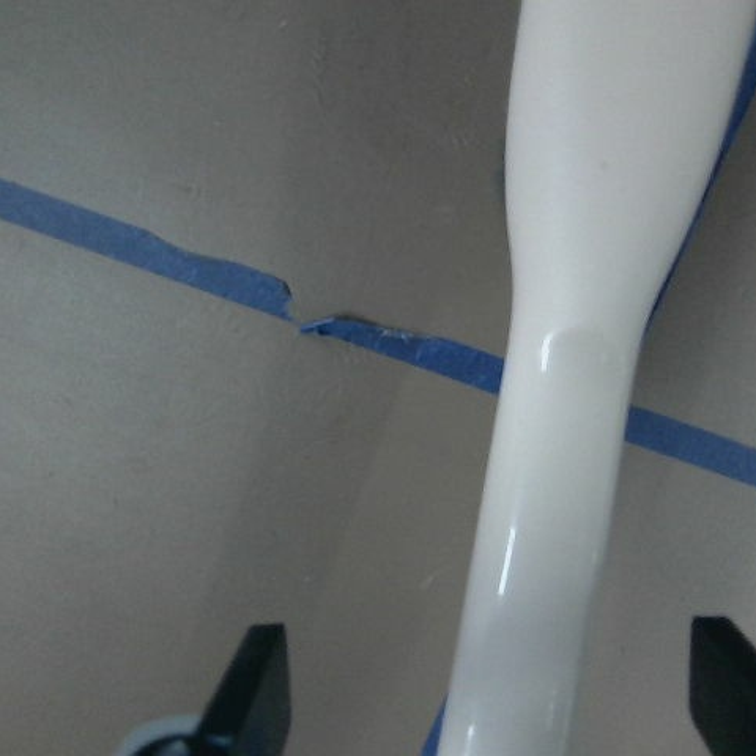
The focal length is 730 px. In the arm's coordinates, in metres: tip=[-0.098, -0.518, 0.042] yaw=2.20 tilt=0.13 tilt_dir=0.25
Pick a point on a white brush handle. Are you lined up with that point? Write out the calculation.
White brush handle: pixel (624, 85)
Where the gripper would land: (481, 550)
Error right in the image ≈ 0.022 m
Error up in the image ≈ 0.112 m
Image right, in the arm's axes = (cos(yaw), sin(yaw)) = (cos(2.20), sin(2.20)) = (-0.589, 0.808)
Image up, in the arm's axes = (-sin(yaw), cos(yaw)) = (-0.808, -0.589)
Move = error right × image right + error up × image up = 0.022 × (-0.589, 0.808) + 0.112 × (-0.808, -0.589) = (-0.103, -0.048) m
Target = tip + move = (-0.098, -0.518) + (-0.103, -0.048) = (-0.201, -0.566) m
Length of the move = √((-0.103)² + (-0.048)²) = 0.114 m
Lined up (within 0.02 m)? 0.114 ≥ 0.02, so no
